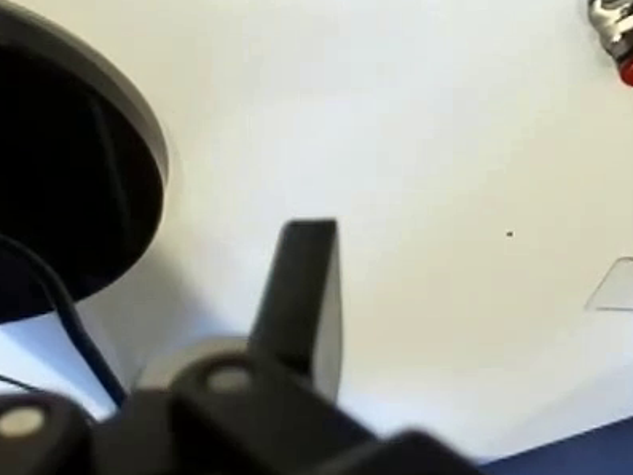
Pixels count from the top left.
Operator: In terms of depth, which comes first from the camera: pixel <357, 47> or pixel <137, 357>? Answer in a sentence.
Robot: Of pixel <357, 47> and pixel <137, 357>, the one in front from the camera's view is pixel <357, 47>.
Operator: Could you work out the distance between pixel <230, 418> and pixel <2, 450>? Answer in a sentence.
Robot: Measured point to point, pixel <230, 418> and pixel <2, 450> are 0.8 in apart.
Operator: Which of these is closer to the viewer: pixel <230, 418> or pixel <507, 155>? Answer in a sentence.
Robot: Looking at pixel <230, 418> and pixel <507, 155>, what sits nearer the lens is pixel <230, 418>.
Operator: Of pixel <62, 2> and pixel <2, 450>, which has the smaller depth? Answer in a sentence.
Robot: Of pixel <2, 450> and pixel <62, 2>, the one nearer the lens is pixel <2, 450>.
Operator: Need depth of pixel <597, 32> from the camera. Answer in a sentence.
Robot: The scene depth at pixel <597, 32> is 17.0 in.
